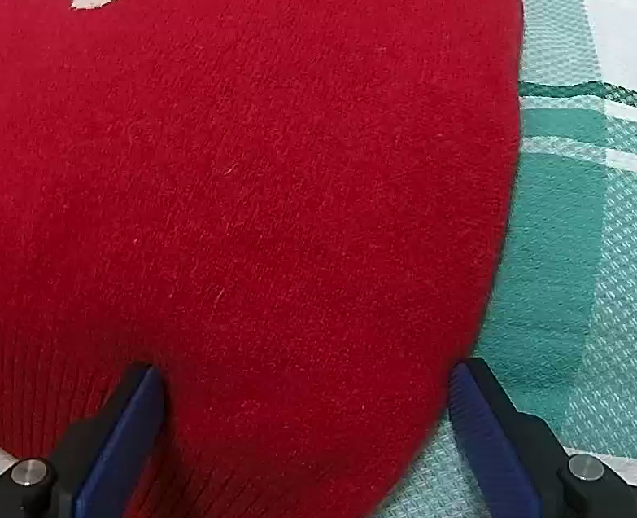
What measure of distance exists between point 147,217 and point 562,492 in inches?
4.00

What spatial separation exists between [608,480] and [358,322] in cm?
5.8

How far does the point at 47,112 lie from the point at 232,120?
5.9cm

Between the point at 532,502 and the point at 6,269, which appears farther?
the point at 6,269

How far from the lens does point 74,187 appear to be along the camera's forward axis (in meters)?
0.116

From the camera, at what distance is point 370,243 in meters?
0.106

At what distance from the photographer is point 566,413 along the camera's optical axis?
0.092 meters

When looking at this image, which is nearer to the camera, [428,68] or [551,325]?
[551,325]

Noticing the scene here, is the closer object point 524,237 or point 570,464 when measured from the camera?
point 570,464

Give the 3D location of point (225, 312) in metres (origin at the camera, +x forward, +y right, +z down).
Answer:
(0.104, -0.019, 0.011)

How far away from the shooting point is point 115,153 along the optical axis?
0.118 meters

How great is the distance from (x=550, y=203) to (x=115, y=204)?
0.103 m

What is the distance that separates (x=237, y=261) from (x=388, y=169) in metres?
0.039

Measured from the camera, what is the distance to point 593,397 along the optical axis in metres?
0.090

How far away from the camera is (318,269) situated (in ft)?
0.345

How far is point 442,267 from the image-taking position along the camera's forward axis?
0.106 meters

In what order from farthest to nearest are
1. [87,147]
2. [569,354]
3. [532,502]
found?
[87,147]
[569,354]
[532,502]

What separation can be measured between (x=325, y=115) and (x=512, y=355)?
0.070 meters

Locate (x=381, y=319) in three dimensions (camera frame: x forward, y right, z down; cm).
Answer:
(10.3, 1.3, 1.3)

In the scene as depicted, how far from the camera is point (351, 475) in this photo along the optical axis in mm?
98

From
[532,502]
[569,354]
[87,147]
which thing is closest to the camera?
[532,502]

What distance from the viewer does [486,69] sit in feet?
0.408

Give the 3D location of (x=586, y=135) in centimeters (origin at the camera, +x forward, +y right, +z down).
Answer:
(11.2, 6.8, -3.0)
